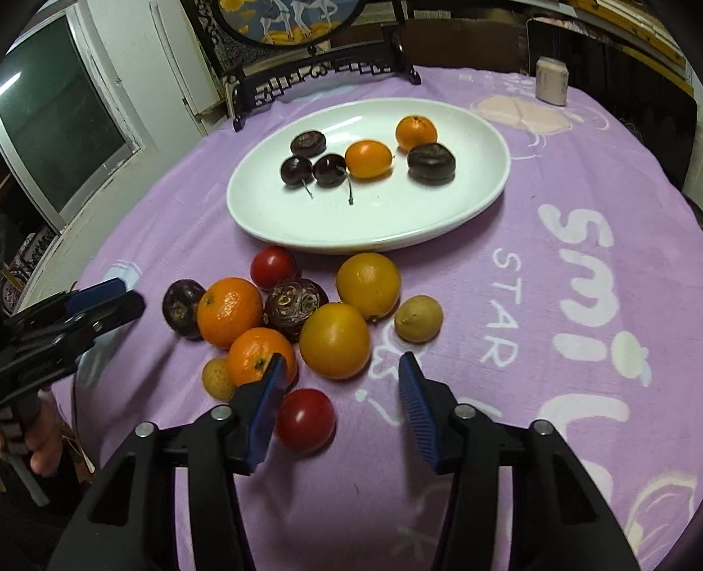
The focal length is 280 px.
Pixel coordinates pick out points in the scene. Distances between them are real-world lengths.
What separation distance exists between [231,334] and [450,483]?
5.44 inches

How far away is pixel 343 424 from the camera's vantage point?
0.13 meters

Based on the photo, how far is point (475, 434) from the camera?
2.60 inches

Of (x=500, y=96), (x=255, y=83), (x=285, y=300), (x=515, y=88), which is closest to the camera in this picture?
(x=285, y=300)

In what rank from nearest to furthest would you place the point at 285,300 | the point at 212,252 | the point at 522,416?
1. the point at 522,416
2. the point at 285,300
3. the point at 212,252

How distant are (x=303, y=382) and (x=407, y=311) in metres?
0.07

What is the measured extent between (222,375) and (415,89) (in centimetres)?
53.0

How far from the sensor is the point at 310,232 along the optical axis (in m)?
0.20

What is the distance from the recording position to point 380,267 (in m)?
0.14

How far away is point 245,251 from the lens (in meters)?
0.22

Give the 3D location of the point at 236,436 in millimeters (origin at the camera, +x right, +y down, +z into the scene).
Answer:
(-34, 45, 68)

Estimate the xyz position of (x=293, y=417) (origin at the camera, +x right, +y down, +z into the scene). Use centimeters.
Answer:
(-2.6, 5.8, 11.1)

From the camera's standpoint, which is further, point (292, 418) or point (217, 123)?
point (217, 123)

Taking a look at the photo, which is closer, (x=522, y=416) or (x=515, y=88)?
(x=522, y=416)

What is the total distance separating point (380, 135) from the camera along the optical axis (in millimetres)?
279

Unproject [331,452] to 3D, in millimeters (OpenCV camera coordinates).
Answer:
(-10, 83, 119)

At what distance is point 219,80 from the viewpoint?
1.09m

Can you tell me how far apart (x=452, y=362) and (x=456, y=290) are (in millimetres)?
46

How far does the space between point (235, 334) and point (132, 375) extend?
127 mm

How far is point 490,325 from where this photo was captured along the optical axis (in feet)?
0.46

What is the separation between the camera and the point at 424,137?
21.9 centimetres

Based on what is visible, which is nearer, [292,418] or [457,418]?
[457,418]

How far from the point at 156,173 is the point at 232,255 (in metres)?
1.28
